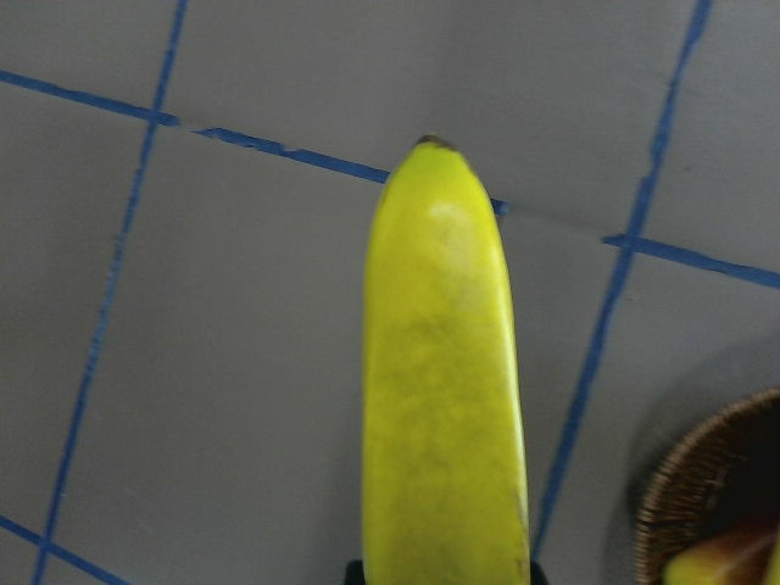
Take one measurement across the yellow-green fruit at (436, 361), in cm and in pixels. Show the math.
Physical span ≈ 3.3 cm
Edges: (365, 364), (515, 359)
Span in pixels = √((515 - 365)² + (364 - 359)²) = 150 px
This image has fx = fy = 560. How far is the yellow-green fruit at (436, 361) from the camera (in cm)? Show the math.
Depth = focal length · physical span / span in pixels = 560 · 3.3 / 150 = 12.3 cm
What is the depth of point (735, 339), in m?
0.370
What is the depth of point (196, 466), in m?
0.471
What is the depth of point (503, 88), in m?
0.410
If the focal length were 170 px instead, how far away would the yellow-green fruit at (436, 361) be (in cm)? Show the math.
Depth = focal length · physical span / span in pixels = 170 · 3.3 / 150 = 3.7 cm
